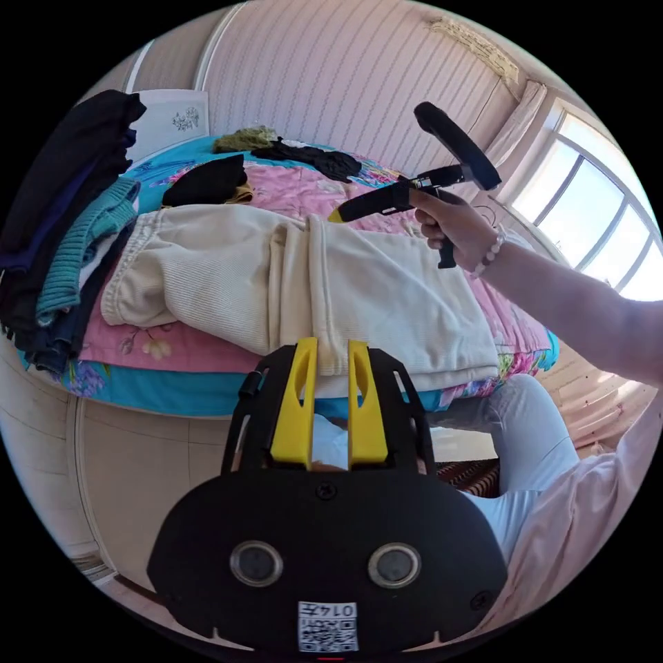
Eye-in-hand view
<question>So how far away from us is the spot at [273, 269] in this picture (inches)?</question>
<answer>Roughly 9.7 in from the viewpoint.</answer>
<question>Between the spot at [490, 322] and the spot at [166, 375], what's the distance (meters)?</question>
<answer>My estimate is 0.774 m.</answer>
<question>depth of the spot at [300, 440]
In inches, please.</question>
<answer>Depth: 2.6 in.</answer>
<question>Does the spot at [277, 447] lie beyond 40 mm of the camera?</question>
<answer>Yes.</answer>
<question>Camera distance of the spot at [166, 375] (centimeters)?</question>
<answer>Roughly 21.8 cm from the viewpoint.</answer>
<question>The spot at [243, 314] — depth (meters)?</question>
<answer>0.214 m.</answer>
